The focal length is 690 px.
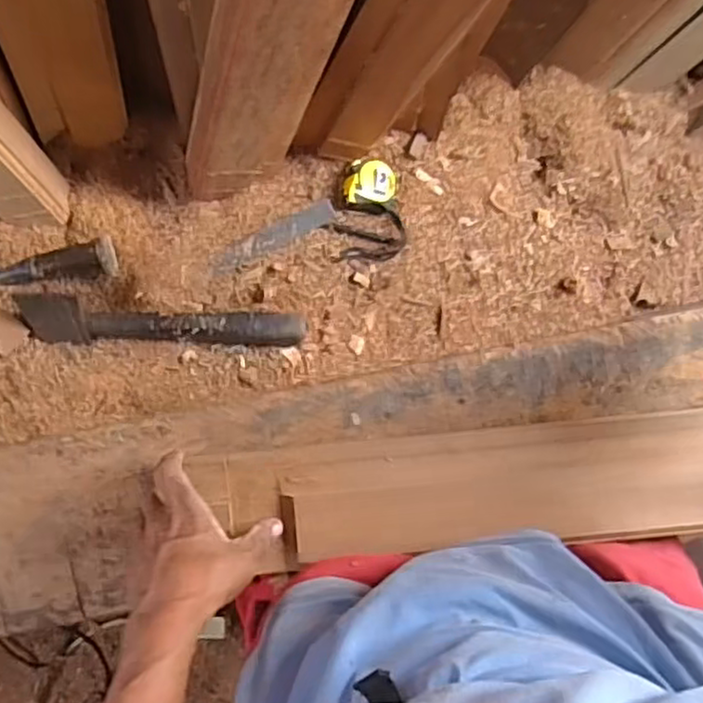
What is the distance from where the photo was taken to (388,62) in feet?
2.269

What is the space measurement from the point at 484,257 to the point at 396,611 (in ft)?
1.892

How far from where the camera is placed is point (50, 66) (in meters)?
0.676

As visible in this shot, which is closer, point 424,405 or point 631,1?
point 424,405

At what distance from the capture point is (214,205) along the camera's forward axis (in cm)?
85.1

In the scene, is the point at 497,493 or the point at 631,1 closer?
the point at 497,493

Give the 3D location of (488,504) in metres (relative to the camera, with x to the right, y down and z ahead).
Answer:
(0.120, 0.135, 0.625)

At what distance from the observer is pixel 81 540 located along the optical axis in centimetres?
62.9

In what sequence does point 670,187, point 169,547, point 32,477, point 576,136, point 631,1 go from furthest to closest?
1. point 670,187
2. point 576,136
3. point 631,1
4. point 32,477
5. point 169,547

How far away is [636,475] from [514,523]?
11.6 centimetres

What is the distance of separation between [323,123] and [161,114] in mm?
202

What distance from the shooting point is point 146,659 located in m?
0.452

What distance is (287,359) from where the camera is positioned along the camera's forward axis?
86.8 cm

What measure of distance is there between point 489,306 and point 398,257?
0.157 metres

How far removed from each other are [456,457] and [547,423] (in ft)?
0.287

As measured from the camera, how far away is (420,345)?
951mm

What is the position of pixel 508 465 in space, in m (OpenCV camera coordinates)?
(0.138, 0.101, 0.629)

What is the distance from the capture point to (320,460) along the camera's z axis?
1.992ft

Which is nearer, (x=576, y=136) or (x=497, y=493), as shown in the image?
(x=497, y=493)

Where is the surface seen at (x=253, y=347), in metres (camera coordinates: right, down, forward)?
(-0.122, -0.005, 0.854)

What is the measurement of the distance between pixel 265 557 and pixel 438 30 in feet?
1.613

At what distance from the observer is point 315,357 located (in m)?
0.888

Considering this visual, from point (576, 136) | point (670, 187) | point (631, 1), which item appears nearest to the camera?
point (631, 1)
